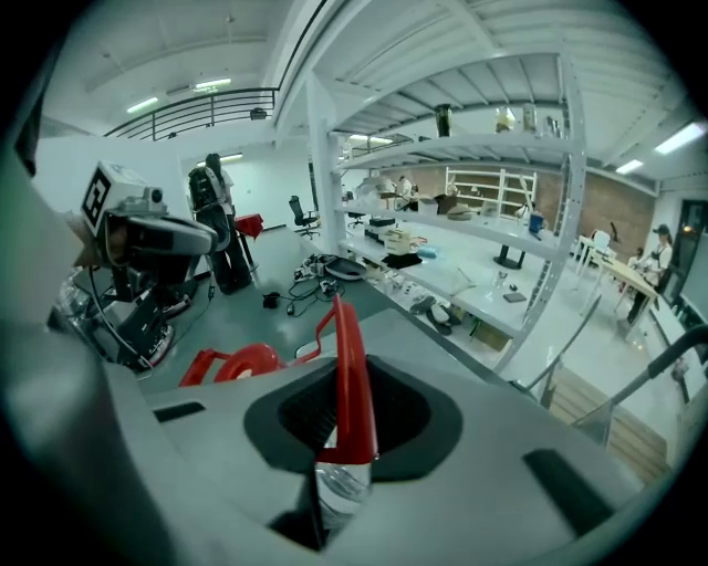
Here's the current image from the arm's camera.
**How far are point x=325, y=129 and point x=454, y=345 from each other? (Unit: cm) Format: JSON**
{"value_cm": 231.4}

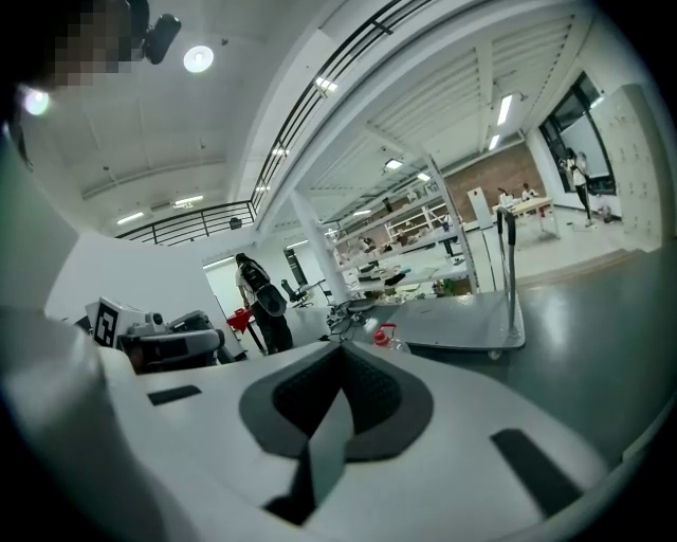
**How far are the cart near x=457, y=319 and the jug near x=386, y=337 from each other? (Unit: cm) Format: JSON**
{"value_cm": 66.2}

